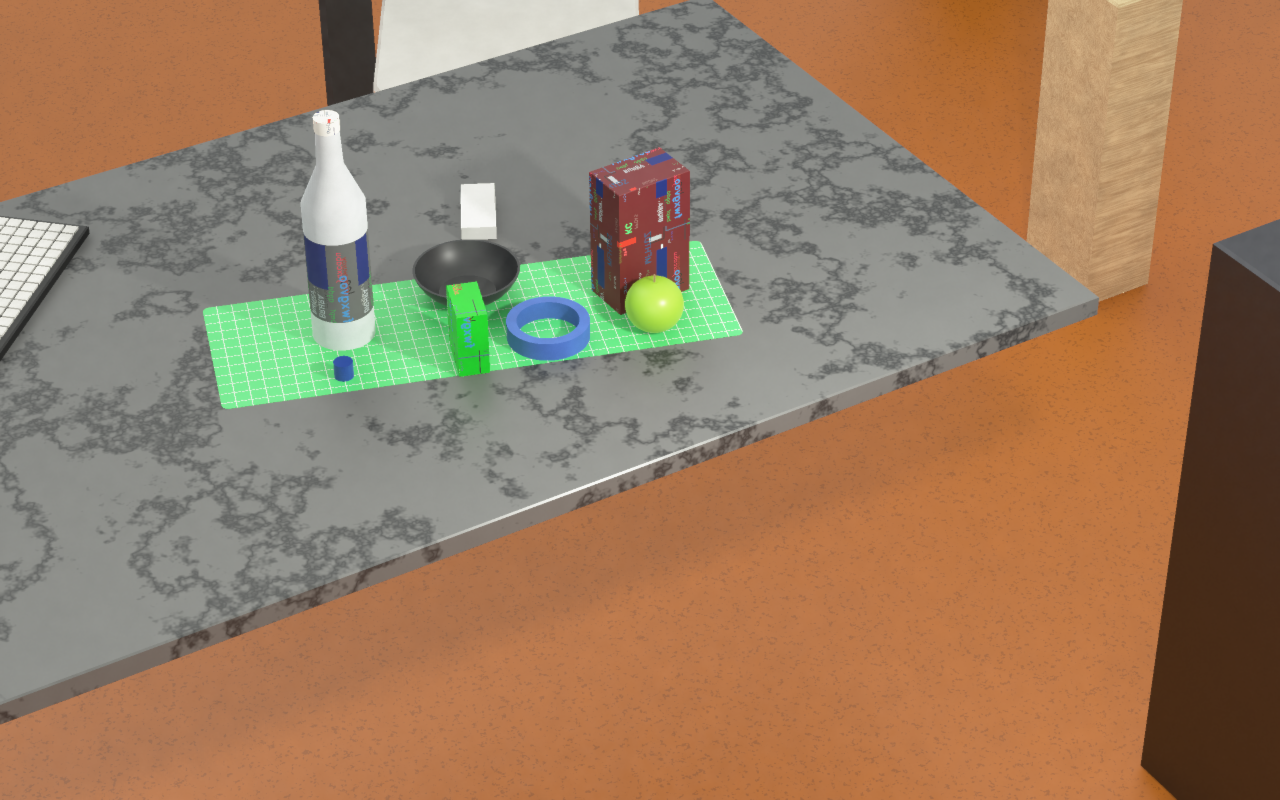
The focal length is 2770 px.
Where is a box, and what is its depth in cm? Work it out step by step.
Pixel: (468, 329)
Edge pixels: (465, 283), (471, 374)
Size in the image = sqrt((471 - 465)^2 + (374 - 283)^2) = 91 px
Actual size ≈ 10.7 cm
Distance from the camera = focal length * actual size / size in the image = 2770 * 10.7 / 91 = 325.7 cm
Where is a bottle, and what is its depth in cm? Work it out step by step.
Pixel: (336, 245)
Edge pixels: (303, 232), (367, 227)
Size in the image = sqrt((367 - 303)^2 + (232 - 227)^2) = 64 px
Actual size ≈ 7.4 cm
Distance from the camera = focal length * actual size / size in the image = 2770 * 7.4 / 64 = 320.3 cm
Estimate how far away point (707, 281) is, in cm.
343.5
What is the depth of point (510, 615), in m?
4.17
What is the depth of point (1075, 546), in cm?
428.8
